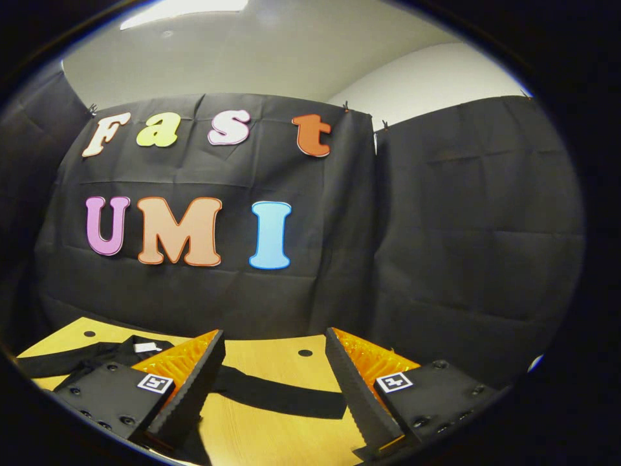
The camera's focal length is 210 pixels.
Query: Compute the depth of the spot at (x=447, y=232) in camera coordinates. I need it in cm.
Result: 69.9cm
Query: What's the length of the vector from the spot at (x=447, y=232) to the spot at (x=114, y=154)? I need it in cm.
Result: 147.1cm
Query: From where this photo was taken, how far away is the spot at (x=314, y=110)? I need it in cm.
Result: 95.3cm
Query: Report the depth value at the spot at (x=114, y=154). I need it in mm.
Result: 600mm
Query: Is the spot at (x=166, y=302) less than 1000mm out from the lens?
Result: yes
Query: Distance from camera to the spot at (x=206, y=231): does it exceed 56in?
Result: no
